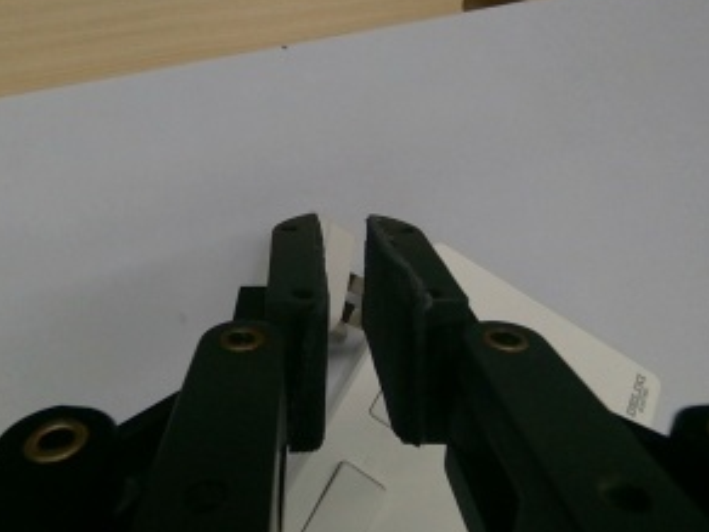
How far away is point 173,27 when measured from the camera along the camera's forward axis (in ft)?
0.850

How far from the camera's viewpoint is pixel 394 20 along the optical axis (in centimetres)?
29.5

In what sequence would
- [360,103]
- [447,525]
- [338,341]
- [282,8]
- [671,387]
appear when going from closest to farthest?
[447,525] < [338,341] < [671,387] < [360,103] < [282,8]

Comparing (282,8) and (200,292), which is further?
(282,8)

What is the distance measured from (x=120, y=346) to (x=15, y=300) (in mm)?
38

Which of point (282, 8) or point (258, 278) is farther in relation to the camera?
point (282, 8)

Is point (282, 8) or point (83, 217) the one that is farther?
point (282, 8)

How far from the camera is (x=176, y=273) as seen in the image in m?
0.181

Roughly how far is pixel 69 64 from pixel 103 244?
11.3 centimetres

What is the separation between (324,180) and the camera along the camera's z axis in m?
0.211

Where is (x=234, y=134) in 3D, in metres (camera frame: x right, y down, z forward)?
(-0.049, -0.054, 0.211)

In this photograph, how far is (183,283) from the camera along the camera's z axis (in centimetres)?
18.0

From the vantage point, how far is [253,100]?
0.221 metres

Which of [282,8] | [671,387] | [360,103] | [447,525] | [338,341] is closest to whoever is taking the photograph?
[447,525]

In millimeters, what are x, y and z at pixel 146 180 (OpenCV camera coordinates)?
(-79, -32, 193)

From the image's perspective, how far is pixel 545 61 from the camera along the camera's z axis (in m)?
0.271

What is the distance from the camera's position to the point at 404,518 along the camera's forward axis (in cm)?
13.9

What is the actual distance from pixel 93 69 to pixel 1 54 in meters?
0.042

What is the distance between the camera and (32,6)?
24.5 cm

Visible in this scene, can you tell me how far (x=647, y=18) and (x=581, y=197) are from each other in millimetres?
147

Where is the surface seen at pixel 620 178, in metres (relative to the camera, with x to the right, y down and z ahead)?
(0.119, -0.039, 0.247)

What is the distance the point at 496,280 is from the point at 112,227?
135 millimetres

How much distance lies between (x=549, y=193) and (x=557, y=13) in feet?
0.402
